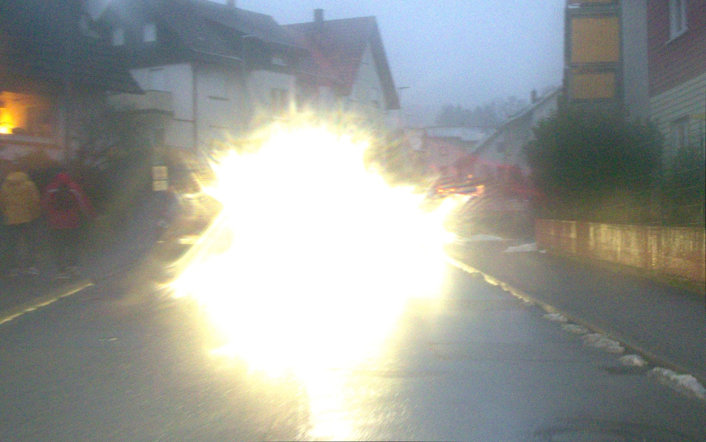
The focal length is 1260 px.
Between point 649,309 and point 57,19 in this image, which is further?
point 57,19

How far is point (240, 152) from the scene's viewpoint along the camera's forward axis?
64745 millimetres

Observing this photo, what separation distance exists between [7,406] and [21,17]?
26.0 metres

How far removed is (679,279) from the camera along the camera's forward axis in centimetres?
1836

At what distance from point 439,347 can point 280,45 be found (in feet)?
175

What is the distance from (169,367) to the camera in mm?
10827

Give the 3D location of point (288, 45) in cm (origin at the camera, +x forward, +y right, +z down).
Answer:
(6446, -318, -868)

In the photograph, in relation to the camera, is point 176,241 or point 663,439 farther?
point 176,241

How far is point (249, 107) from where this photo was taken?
215 feet

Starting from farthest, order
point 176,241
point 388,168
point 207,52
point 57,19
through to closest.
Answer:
point 388,168
point 207,52
point 57,19
point 176,241

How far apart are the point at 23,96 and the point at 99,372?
23.4m

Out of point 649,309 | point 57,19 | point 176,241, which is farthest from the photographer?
point 57,19

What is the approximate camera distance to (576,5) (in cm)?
3664

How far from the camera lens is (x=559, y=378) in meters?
10.8

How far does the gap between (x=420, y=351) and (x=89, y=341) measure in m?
3.33

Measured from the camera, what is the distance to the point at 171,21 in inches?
2475

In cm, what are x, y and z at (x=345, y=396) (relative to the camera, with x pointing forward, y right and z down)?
(949, -4, 134)

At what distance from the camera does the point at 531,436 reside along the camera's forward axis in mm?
8083

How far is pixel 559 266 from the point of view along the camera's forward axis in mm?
23877

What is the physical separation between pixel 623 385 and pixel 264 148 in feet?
182

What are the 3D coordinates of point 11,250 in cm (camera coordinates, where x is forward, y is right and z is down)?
(1983, -534, 53)

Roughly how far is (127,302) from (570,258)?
1150 cm

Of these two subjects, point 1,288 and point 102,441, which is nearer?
point 102,441
